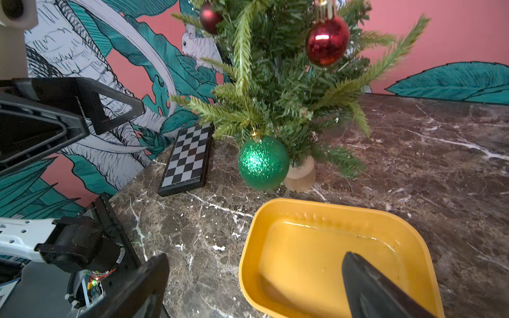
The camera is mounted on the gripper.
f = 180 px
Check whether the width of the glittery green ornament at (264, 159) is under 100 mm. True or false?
True.
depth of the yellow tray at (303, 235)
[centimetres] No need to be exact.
34
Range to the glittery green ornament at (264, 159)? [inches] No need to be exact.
7
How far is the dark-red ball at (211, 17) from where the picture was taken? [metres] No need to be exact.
0.17
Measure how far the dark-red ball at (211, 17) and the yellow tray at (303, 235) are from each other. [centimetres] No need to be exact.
33
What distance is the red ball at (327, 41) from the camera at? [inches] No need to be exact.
5
